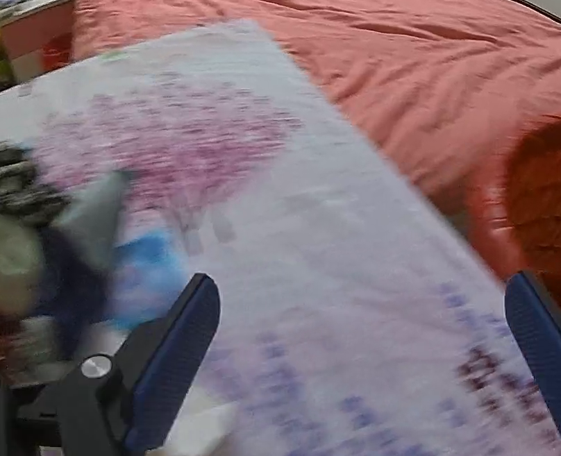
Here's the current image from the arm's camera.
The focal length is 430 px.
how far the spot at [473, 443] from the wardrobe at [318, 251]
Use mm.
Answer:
no wardrobe visible
Estimate the distance from the camera to the floral tablecloth at [367, 413]. Use mm.
Answer:
171 millimeters
